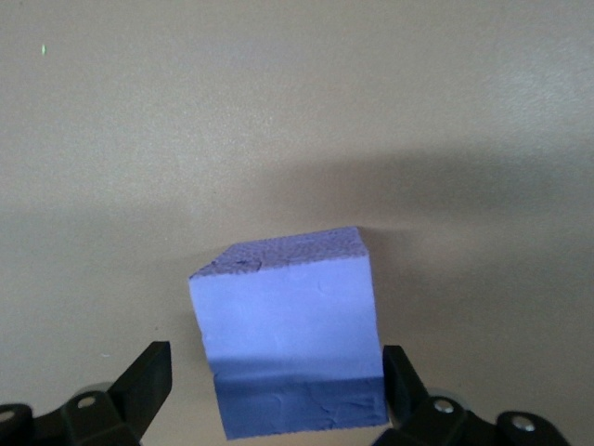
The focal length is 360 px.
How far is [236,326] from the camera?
0.12 meters

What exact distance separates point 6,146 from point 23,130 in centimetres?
1.2

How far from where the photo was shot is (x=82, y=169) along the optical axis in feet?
0.58

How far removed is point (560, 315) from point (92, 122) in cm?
24.4

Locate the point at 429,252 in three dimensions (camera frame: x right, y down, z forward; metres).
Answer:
(0.062, 0.012, 0.171)

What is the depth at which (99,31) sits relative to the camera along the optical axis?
6.50 inches

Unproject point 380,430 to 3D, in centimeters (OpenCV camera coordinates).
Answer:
(4.3, 10.9, 19.1)

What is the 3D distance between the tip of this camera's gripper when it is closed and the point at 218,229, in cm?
6.9

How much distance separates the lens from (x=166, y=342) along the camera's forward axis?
0.482ft

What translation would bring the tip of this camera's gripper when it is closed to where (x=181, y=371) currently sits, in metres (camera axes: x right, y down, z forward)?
(-0.054, 0.016, 0.029)

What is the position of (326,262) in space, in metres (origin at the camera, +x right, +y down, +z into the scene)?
(0.009, 0.011, 0.117)

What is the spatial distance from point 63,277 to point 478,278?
0.21m

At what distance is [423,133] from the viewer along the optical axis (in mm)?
162

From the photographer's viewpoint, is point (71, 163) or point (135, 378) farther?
point (71, 163)

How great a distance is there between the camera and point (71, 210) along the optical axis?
182 millimetres

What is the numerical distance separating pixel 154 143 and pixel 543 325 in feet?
0.68

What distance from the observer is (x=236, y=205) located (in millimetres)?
175

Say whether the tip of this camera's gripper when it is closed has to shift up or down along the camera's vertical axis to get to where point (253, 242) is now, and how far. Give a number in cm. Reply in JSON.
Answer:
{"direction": "up", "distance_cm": 5.5}

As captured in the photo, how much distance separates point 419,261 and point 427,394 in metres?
0.07

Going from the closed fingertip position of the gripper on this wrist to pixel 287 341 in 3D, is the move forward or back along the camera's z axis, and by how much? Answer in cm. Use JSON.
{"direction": "back", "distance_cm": 4.2}

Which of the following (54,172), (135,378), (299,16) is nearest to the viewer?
(135,378)

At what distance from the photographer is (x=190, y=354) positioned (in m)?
0.19

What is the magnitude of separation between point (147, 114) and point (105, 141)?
0.03 meters

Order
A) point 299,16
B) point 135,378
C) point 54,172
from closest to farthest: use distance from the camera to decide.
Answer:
point 135,378 < point 299,16 < point 54,172

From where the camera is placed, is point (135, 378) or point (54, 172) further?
point (54, 172)

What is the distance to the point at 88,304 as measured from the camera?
19.0 cm
